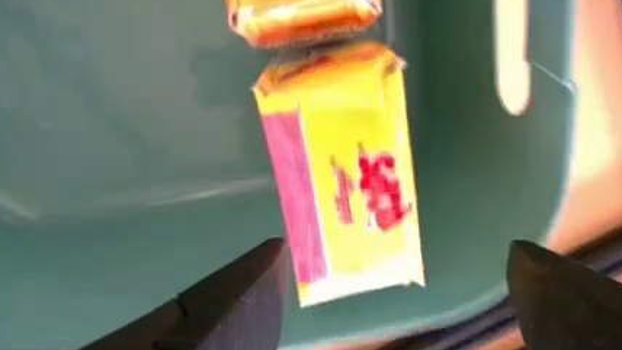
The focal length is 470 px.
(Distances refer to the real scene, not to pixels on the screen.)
the spot at pixel (101,326) → the spot at pixel (282,96) length: 0.127 meters
foreground pick, the spot at pixel (18,48) vs the spot at pixel (475,253): the spot at pixel (475,253)
the spot at pixel (101,326) depth estimate: 0.188 meters
the spot at pixel (345,294) distance from lens: 0.134 meters
the spot at pixel (80,228) depth estimate: 0.253 meters
the spot at pixel (15,188) depth: 0.253 meters
measured distance the spot at pixel (18,48) to the spot at pixel (80,228): 0.091 meters
the spot at pixel (475,253) to the spot at pixel (15,188) dist: 0.228 meters
